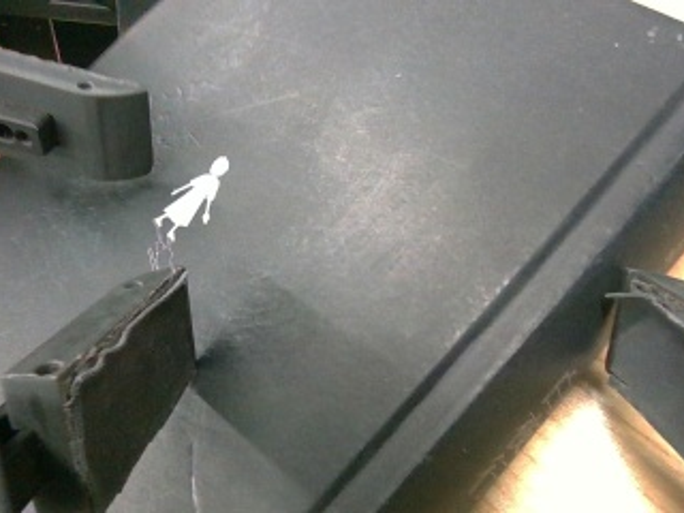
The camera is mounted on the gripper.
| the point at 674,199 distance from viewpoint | 8 cm |
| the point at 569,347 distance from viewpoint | 8 cm |
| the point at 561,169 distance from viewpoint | 9 cm |
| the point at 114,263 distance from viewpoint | 11 cm |
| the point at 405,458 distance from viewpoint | 8 cm |
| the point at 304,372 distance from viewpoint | 9 cm |
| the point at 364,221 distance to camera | 9 cm |
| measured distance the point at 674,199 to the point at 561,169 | 2 cm |
